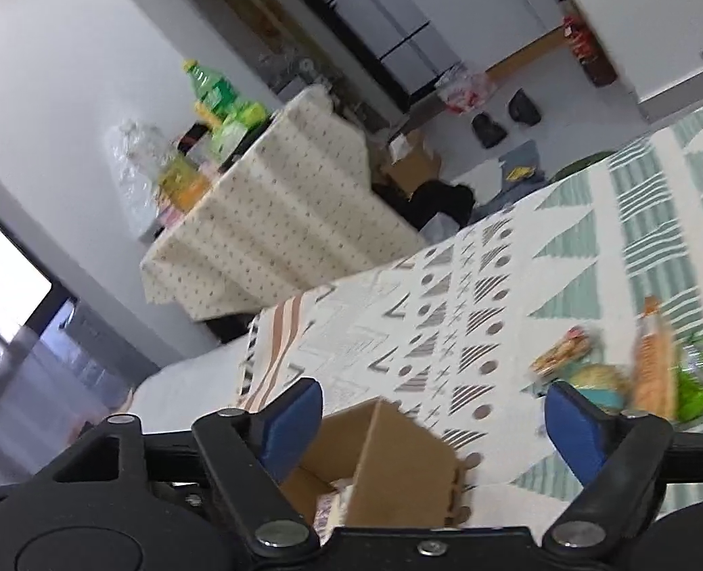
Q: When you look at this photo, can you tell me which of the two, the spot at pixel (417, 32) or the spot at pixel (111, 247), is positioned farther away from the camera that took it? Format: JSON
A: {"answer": "spot at pixel (417, 32)"}
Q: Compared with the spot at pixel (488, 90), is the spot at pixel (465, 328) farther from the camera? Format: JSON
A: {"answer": false}
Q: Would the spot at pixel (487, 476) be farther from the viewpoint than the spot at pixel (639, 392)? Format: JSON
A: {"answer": true}
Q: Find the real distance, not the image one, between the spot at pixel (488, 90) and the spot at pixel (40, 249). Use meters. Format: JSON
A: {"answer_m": 2.19}
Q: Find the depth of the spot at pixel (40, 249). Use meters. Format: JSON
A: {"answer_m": 1.67}
